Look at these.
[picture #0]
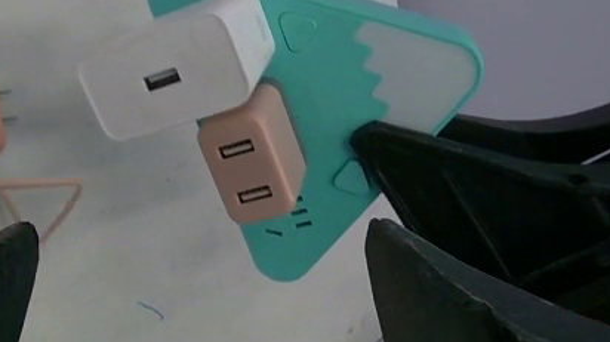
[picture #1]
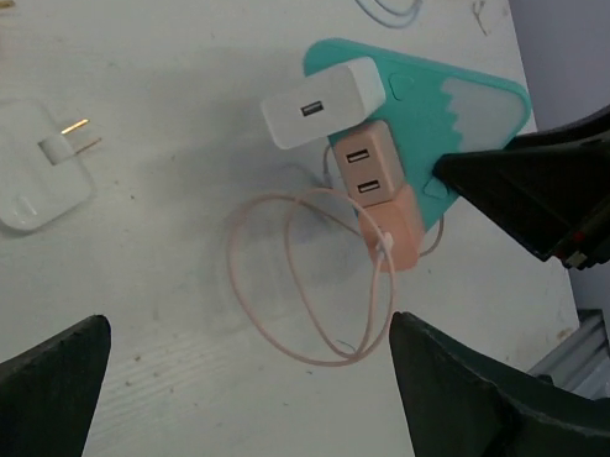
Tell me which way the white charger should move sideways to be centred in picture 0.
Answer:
right
